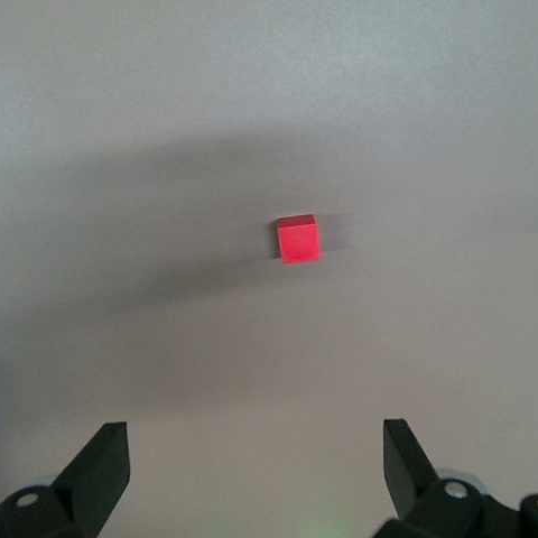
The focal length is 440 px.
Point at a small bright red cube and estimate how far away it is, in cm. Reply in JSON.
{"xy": [296, 232], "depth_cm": 39.2}
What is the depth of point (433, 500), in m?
0.102
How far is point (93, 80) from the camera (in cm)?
37.3
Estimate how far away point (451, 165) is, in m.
0.404
